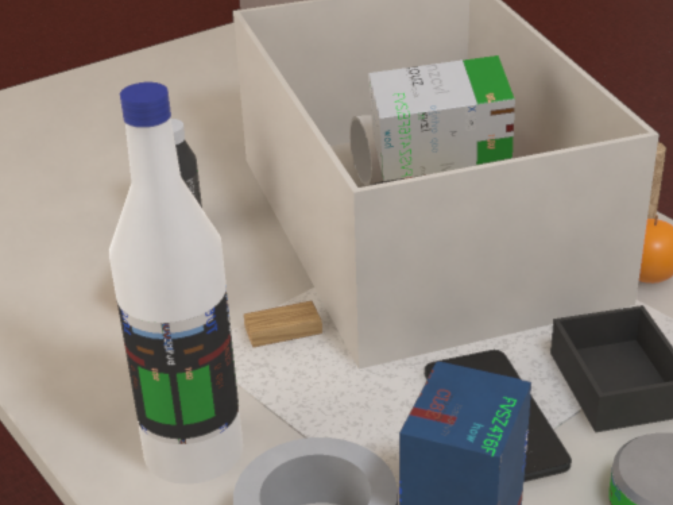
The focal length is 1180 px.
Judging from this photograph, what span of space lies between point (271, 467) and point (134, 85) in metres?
0.28

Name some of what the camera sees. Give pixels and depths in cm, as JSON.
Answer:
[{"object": "can", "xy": [670, 488], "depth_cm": 80.7}, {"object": "bottle", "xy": [173, 305], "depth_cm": 78.8}, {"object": "box", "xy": [463, 471], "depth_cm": 73.3}]

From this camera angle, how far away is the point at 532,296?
3.271 ft

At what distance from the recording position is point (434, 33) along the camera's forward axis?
4.157ft

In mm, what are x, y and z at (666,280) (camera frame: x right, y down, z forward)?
(304, 25, 1076)

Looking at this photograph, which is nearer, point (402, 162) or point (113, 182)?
point (402, 162)

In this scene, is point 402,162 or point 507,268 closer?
point 507,268

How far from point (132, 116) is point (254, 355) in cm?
31.8

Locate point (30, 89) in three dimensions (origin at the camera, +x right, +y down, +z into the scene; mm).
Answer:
(-372, -197, 1454)

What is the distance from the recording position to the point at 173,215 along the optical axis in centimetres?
77.1

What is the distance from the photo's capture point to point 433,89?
1.06 m

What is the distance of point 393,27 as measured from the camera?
1.25 meters

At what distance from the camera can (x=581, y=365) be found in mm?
916

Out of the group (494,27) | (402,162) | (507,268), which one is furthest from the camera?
(494,27)

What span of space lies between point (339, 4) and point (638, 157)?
15.68 inches

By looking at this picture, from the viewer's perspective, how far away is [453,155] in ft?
3.56

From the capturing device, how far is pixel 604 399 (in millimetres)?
886

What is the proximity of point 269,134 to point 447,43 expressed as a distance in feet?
0.84
